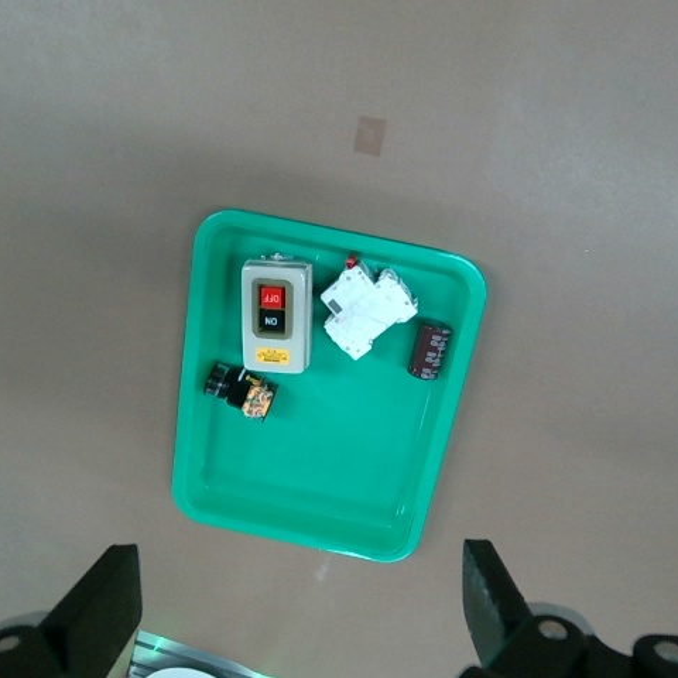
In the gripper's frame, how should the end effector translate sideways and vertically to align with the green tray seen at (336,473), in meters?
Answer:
Right: 0.007 metres and down: 0.110 metres
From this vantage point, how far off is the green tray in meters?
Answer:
Approximately 0.580 metres
